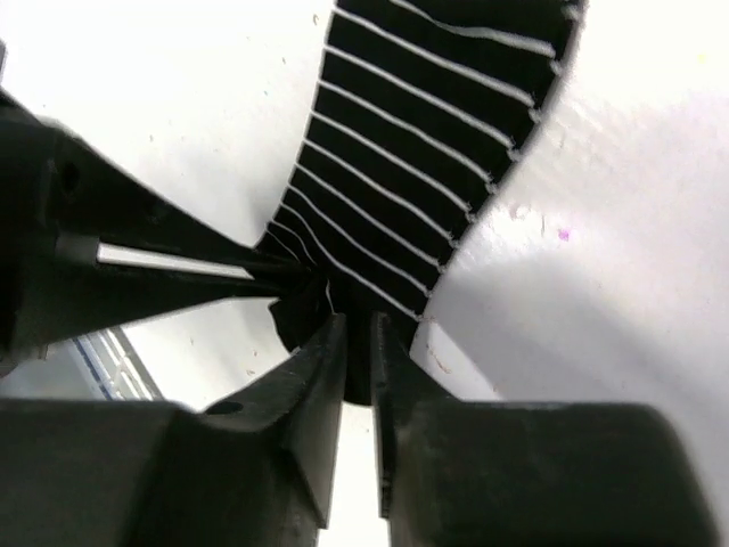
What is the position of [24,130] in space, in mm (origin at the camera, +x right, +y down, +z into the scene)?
(-72, -29, 91)

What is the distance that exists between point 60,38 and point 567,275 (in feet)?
1.183

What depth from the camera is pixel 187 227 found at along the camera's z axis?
0.146 metres

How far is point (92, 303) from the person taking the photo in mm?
117

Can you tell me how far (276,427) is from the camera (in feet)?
0.196

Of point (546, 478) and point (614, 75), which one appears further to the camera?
point (614, 75)

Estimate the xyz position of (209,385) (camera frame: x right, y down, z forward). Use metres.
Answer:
(-0.104, 0.073, 0.282)

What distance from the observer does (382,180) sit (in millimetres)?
168

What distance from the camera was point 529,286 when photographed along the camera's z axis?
14.3 cm

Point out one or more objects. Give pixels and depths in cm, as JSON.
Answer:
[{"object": "striped sock", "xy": [433, 137], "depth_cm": 15.2}]

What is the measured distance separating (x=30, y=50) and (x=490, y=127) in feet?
1.257

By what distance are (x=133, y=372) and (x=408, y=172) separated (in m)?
0.301

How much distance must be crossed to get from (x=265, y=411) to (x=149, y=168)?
0.246 metres

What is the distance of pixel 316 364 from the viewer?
10.0cm

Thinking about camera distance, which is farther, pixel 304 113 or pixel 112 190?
pixel 304 113

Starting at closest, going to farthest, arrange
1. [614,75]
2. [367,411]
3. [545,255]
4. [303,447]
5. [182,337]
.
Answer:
[303,447]
[614,75]
[545,255]
[367,411]
[182,337]

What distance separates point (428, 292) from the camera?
16.6 cm

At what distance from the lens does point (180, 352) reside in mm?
297
